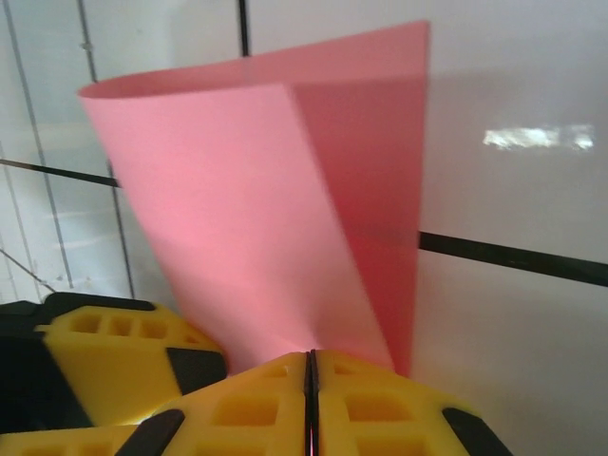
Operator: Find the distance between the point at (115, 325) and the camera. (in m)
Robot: 0.142 metres
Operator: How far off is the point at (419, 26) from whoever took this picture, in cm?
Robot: 7.1 centimetres
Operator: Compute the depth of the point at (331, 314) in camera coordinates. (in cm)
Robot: 10.4 centimetres
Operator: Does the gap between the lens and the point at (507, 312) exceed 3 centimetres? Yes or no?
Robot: Yes
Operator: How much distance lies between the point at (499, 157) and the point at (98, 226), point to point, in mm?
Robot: 199 millimetres
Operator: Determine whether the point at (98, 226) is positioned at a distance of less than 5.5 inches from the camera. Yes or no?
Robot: No
